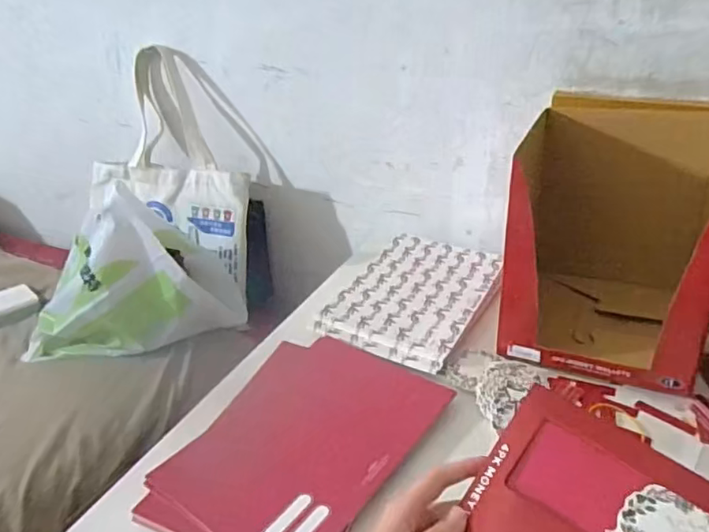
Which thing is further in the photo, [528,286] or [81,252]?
[81,252]

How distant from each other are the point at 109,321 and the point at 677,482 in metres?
0.746

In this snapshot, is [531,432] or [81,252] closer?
[531,432]

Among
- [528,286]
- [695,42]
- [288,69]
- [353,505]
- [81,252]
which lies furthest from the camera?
[288,69]

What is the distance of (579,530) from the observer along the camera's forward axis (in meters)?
0.357

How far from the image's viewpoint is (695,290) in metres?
0.534

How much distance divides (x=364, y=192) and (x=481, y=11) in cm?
32.3

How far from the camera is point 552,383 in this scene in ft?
2.033

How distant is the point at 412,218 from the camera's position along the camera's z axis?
3.029 feet

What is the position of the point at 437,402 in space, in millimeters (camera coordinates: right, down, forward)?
(84, 138, 574)

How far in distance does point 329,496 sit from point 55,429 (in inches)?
17.07

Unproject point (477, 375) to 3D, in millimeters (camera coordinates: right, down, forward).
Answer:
(136, 120, 623)

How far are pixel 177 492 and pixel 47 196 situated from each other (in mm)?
944

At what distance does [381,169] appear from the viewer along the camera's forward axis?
0.915 metres

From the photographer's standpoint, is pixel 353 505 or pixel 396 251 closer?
pixel 353 505

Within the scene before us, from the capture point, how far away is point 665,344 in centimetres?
56.2

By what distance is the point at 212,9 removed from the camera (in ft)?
3.141

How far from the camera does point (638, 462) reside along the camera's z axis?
37.5cm

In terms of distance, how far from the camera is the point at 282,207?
107.2 centimetres

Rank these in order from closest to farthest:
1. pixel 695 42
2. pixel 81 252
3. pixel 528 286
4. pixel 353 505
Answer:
1. pixel 353 505
2. pixel 528 286
3. pixel 695 42
4. pixel 81 252

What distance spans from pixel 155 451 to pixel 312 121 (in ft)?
1.973

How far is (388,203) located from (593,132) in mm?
326

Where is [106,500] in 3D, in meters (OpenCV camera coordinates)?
(-0.216, 0.204, 0.489)
